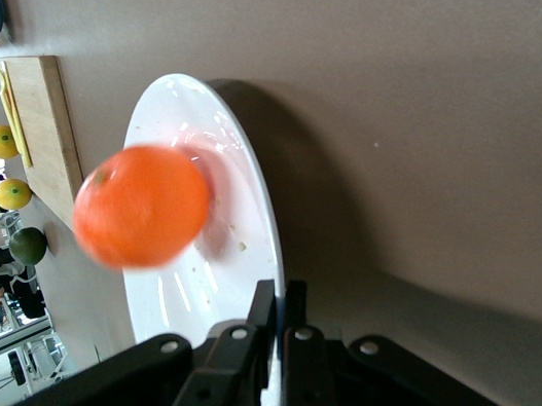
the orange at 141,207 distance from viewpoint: 199 mm
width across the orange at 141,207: 73 mm
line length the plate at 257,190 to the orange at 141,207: 80 mm
